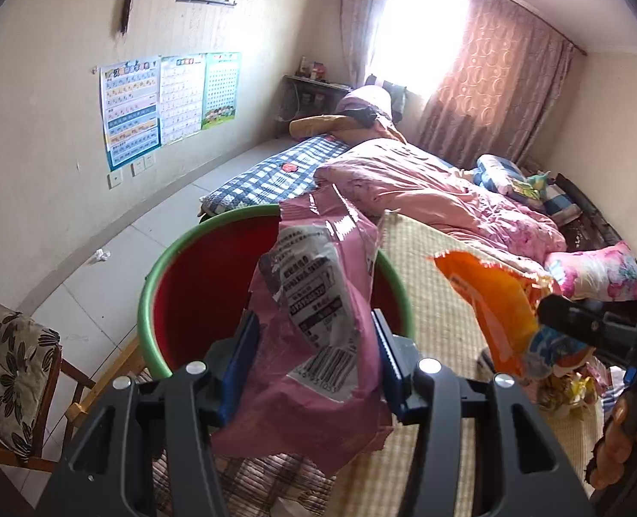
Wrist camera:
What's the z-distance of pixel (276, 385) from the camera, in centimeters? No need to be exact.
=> ~9 cm.
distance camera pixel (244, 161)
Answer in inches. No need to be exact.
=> ~81 in.
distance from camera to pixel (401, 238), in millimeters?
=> ~388 mm.
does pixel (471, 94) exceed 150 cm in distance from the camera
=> Yep.
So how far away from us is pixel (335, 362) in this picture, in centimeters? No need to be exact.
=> ~9 cm.
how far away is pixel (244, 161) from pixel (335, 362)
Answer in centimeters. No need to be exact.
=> ~222 cm.
